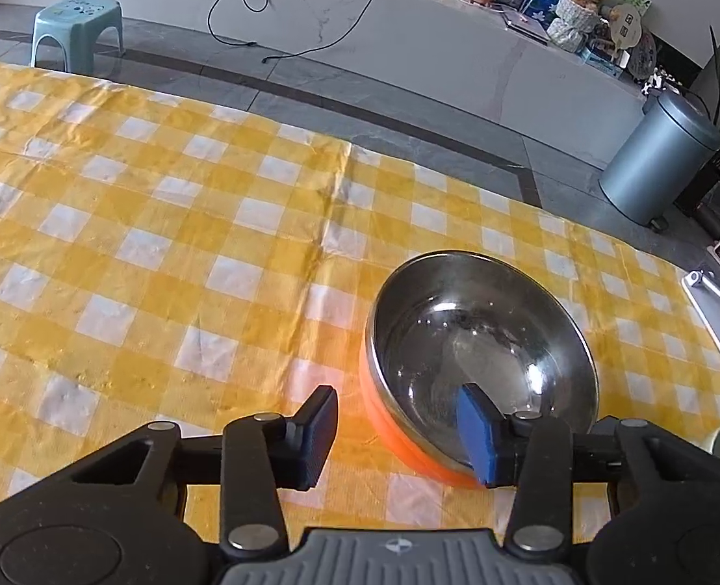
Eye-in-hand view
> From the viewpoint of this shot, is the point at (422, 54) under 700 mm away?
Nope.
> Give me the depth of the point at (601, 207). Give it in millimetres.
About 1301 mm.
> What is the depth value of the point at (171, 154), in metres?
About 0.333 m.
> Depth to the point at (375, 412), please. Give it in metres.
About 0.202 m.
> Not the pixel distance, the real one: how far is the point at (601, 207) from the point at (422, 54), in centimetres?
About 68.9 cm.
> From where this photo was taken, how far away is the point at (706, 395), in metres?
About 0.351 m.
